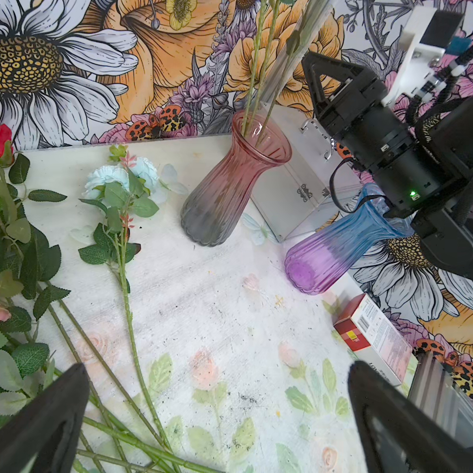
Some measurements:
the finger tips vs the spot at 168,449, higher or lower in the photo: Higher
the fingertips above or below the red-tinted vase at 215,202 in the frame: Below
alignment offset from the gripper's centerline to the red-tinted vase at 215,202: Left 1.0 cm; down 7.2 cm
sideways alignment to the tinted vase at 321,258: Right 18.8 cm
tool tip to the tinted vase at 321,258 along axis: 36.3 cm
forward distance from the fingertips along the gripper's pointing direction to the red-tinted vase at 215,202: 34.4 cm
